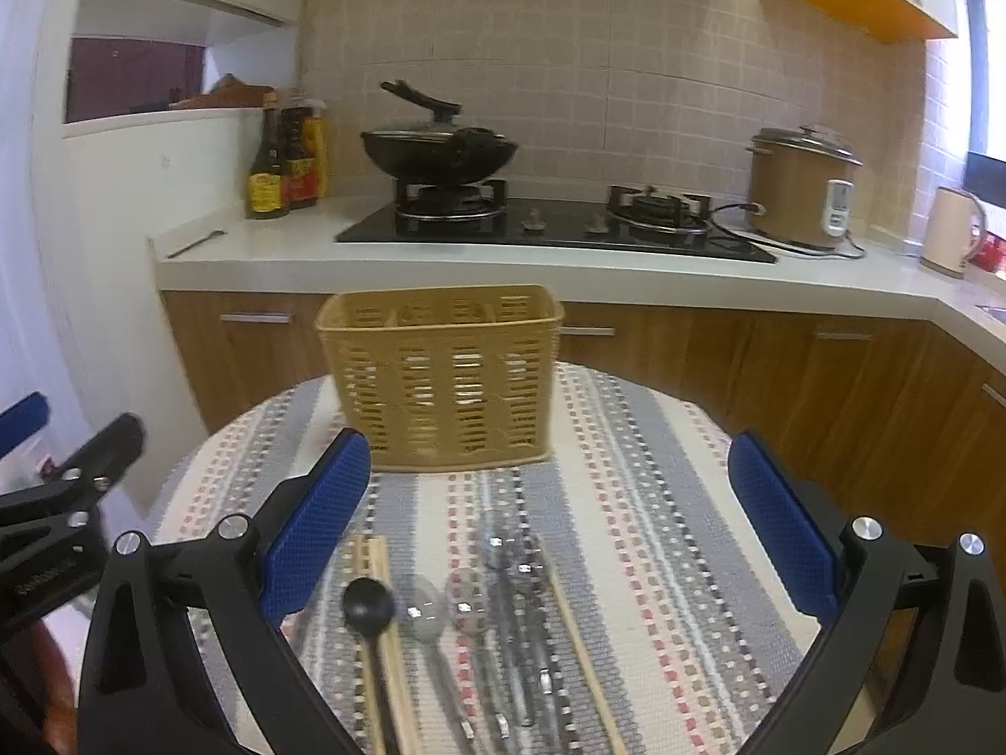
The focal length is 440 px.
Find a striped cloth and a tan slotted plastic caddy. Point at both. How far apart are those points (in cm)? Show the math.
Striped cloth: pixel (690, 625), depth ~ 23.3 cm
Tan slotted plastic caddy: pixel (441, 375), depth ~ 32.1 cm
Gap across the image ~ 24.3 cm
Depth gap = 32.1 - 23.3 = 8.8 cm
Total distance = sqrt(gap across the image**2 + depth gap**2) = sqrt(24.3**2 + 8.8**2) = 25.8 cm
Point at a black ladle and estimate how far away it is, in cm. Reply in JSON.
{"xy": [367, 602], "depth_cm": 21.6}
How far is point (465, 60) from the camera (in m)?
0.951
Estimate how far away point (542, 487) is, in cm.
35.5
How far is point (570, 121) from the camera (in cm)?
103.3
